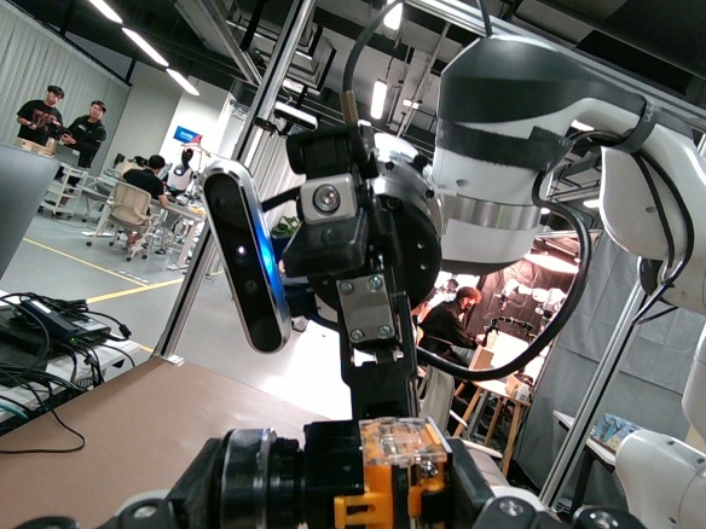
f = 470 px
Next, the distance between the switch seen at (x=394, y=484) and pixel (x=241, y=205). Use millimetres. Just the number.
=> 137
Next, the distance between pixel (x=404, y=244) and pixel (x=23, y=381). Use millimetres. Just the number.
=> 964
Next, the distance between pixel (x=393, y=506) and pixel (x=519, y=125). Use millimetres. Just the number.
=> 289
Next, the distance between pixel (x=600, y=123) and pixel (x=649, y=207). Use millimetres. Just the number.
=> 128
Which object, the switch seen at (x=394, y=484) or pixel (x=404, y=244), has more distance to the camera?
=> pixel (x=404, y=244)
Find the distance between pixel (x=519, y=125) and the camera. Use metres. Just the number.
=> 0.334
